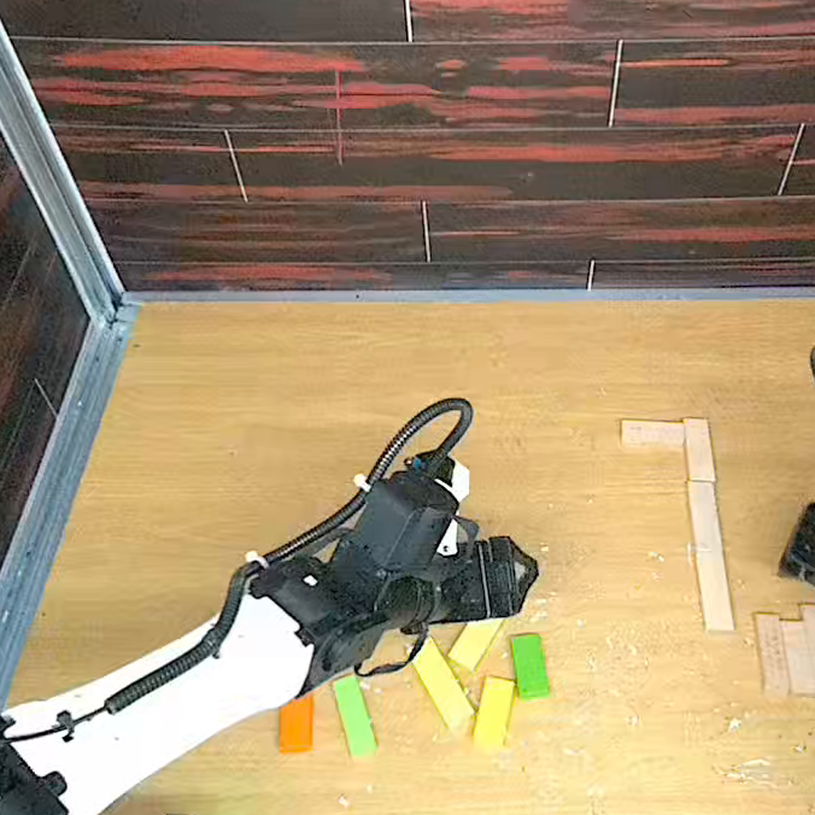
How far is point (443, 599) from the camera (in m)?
0.709
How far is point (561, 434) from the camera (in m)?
1.076
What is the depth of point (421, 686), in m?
0.876
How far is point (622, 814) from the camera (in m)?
0.807
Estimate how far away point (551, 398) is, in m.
1.105
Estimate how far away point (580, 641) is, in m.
0.910
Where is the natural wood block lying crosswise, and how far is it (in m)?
(656, 433), 1.067 m
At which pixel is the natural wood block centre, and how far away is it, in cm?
(709, 537), 98.1 cm
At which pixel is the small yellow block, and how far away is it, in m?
(492, 720), 0.851 m
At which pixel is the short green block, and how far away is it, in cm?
(529, 649), 90.0 cm
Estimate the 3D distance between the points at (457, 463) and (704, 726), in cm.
36.0
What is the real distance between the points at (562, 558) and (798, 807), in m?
0.324
